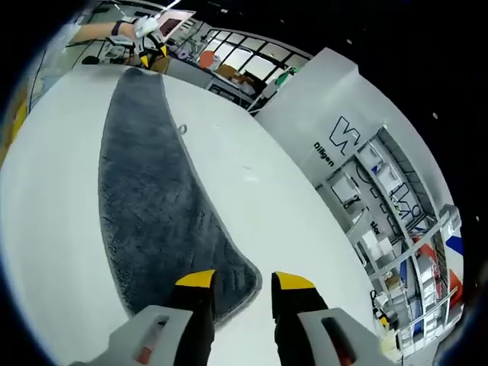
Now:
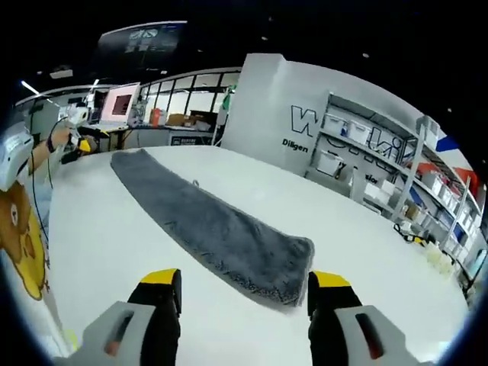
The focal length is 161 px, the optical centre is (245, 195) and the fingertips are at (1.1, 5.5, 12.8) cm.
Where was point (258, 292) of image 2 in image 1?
[132, 304]
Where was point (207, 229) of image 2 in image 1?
[137, 184]
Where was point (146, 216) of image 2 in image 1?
[98, 138]
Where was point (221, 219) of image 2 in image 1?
[166, 182]
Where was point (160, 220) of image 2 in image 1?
[103, 149]
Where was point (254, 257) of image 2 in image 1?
[165, 255]
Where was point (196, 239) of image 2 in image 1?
[115, 190]
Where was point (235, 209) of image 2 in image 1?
[196, 178]
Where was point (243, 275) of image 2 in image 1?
[127, 270]
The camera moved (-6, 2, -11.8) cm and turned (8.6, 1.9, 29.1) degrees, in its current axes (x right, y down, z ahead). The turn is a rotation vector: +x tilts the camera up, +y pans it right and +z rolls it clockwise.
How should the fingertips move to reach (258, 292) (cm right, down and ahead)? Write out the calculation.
Same point in image 1: (132, 304)
Lens distortion: too large to triangulate
Estimated depth ≈ 18.8 cm
Right of the camera ≈ 1.8 cm
Down from the camera ≈ 13.1 cm
From the fingertips = (right, down, depth) - fingertips = (1.8, 13.1, 18.8) - (1.1, 5.5, 12.8) = (0.7, 7.6, 6.0) cm
If I closed now, would that point be between the fingertips? no
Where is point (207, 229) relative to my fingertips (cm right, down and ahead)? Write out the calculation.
Same point in image 1: (137, 184)
Lens distortion: too large to triangulate
Estimated depth ≈ 29.0 cm
Right of the camera ≈ -7.2 cm
Down from the camera ≈ 6.3 cm
From the fingertips = (right, down, depth) - fingertips = (-7.2, 6.3, 29.0) - (1.1, 5.5, 12.8) = (-8.3, 0.8, 16.2) cm
If I closed now, would that point be between the fingertips? no
